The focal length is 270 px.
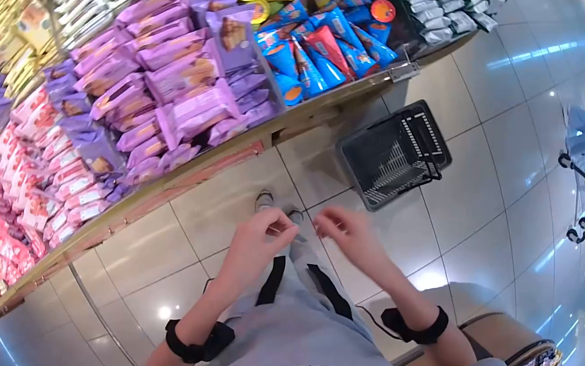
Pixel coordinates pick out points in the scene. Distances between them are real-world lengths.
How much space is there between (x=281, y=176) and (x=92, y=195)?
3.169 feet

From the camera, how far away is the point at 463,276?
149.1cm

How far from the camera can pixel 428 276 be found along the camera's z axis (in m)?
1.487

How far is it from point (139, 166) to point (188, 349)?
304mm

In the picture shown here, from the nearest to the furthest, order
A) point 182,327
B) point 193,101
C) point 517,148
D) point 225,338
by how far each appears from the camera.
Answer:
point 182,327
point 225,338
point 193,101
point 517,148

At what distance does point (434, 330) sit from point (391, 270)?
0.354 ft

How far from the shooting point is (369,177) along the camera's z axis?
1408 millimetres

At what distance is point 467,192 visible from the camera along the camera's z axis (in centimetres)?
143.2

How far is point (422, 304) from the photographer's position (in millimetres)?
306

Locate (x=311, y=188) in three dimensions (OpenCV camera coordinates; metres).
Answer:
(0.092, 0.027, 1.337)

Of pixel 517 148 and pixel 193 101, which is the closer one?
pixel 193 101

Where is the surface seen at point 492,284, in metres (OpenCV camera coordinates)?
(1.499, 0.729, 1.534)

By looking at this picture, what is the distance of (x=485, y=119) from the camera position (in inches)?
58.24

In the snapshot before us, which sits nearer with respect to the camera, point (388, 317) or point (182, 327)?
point (182, 327)

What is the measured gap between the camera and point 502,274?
154.6 cm

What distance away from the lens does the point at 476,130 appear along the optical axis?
4.786 ft

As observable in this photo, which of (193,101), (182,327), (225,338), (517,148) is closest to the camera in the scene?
(182,327)

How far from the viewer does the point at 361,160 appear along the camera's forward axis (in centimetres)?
140.0

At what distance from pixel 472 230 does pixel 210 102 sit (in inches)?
67.36

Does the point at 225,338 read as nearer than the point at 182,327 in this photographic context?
No

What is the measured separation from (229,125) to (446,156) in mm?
1130

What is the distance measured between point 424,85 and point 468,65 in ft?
1.601

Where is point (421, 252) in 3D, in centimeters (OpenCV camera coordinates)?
(77.4, 40.9, 147.2)
